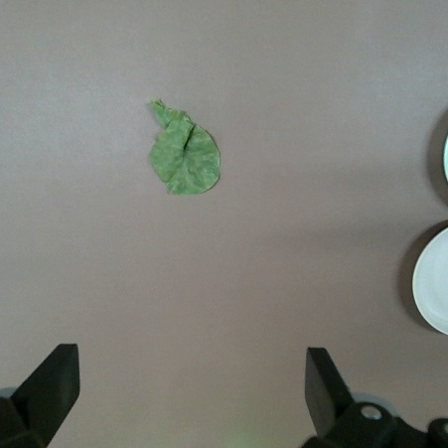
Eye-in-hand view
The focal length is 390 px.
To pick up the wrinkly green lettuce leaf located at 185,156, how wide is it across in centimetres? 9.7 cm
